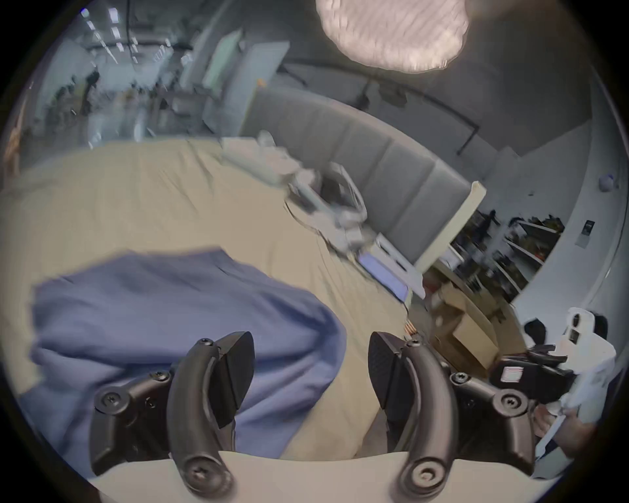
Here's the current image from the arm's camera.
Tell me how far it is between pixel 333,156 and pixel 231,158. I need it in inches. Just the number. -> 14.9
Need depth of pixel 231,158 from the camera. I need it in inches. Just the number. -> 22.3
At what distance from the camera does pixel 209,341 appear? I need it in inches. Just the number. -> 2.5
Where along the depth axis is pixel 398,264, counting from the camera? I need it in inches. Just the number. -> 21.8
